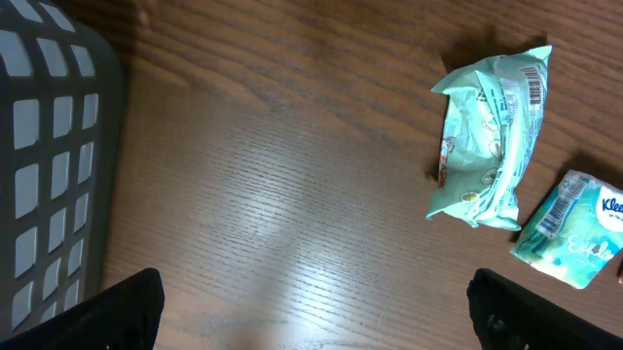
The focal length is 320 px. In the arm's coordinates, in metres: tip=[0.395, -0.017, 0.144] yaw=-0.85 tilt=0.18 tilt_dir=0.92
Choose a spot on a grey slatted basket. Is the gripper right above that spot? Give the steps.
Grey slatted basket: at (49, 146)
Spot straight below the gripper: (320, 164)
Error right in the picture ≈ -0.137 m
Error up in the picture ≈ 0.029 m
Picture right, in the arm's axes = (cos(yaw), sin(yaw)) = (cos(-0.85), sin(-0.85)) = (0.660, -0.751)
Picture up, in the arm's axes = (-sin(yaw), cos(yaw)) = (0.751, 0.660)
Move = error right * picture right + error up * picture up = -0.137 * (0.660, -0.751) + 0.029 * (0.751, 0.660) = (-0.069, 0.122) m
Target = tip + move = (0.395, -0.017) + (-0.069, 0.122) = (0.326, 0.105) m
Length of the move = sqrt((-0.069)^2 + 0.122^2) = 0.140 m
Lined up (within 0.02 m)? 0.140 >= 0.02, so no
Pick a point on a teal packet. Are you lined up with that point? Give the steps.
Teal packet: at (492, 137)
Spot straight below the gripper: (320, 164)
Error right in the picture ≈ 0.106 m
Error up in the picture ≈ 0.030 m
Picture right, in the arm's axes = (cos(yaw), sin(yaw)) = (cos(-0.85), sin(-0.85)) = (0.660, -0.751)
Picture up, in the arm's axes = (-sin(yaw), cos(yaw)) = (0.751, 0.660)
Move = error right * picture right + error up * picture up = 0.106 * (0.660, -0.751) + 0.030 * (0.751, 0.660) = (0.092, -0.060) m
Target = tip + move = (0.395, -0.017) + (0.092, -0.060) = (0.487, -0.077) m
Length of the move = sqrt(0.092^2 + (-0.060)^2) = 0.110 m
Lined up (within 0.02 m)? 0.110 >= 0.02, so no
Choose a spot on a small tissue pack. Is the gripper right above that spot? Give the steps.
Small tissue pack: at (574, 228)
Spot straight below the gripper: (320, 164)
Error right in the picture ≈ 0.174 m
Error up in the picture ≈ -0.033 m
Picture right, in the arm's axes = (cos(yaw), sin(yaw)) = (cos(-0.85), sin(-0.85)) = (0.660, -0.751)
Picture up, in the arm's axes = (-sin(yaw), cos(yaw)) = (0.751, 0.660)
Move = error right * picture right + error up * picture up = 0.174 * (0.660, -0.751) + (-0.033) * (0.751, 0.660) = (0.090, -0.152) m
Target = tip + move = (0.395, -0.017) + (0.090, -0.152) = (0.485, -0.169) m
Length of the move = sqrt(0.090^2 + (-0.152)^2) = 0.177 m
Lined up (within 0.02 m)? 0.177 >= 0.02, so no
